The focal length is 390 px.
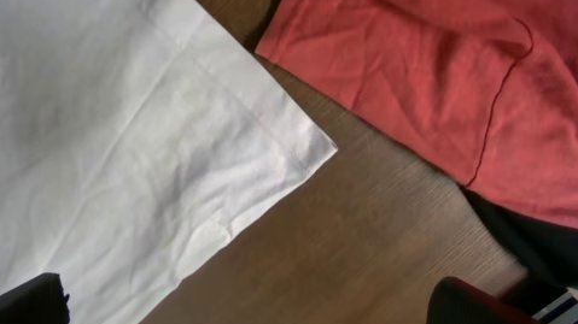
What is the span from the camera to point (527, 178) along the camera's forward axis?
0.833ft

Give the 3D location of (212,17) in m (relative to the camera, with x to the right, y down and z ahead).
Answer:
(-0.045, -0.085, 0.225)

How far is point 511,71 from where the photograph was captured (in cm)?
22.9

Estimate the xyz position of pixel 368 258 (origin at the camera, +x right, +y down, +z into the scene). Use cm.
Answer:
(5.6, 6.8, 28.7)

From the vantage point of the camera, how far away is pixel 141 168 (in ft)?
0.812

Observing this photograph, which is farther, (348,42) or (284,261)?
(284,261)

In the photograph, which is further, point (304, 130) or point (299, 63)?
point (304, 130)

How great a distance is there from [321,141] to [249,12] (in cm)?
9.1

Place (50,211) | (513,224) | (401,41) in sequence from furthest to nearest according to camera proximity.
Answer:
(513,224) > (50,211) > (401,41)

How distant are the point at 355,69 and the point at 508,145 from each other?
102mm

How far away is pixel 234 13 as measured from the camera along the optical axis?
22.6 cm

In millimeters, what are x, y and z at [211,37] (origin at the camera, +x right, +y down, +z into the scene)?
(-46, -74, 228)

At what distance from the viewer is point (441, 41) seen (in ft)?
0.734

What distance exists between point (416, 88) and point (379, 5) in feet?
0.173

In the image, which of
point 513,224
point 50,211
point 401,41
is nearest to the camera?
point 401,41

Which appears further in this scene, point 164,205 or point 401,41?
point 164,205

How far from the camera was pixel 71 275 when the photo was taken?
0.875 feet

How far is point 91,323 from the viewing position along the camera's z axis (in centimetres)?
28.2

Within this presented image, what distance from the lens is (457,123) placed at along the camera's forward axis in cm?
24.1

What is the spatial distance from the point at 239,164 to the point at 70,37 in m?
0.129

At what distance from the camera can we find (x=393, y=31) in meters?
0.222

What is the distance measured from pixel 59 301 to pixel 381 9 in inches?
7.94

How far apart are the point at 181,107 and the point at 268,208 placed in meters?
0.089
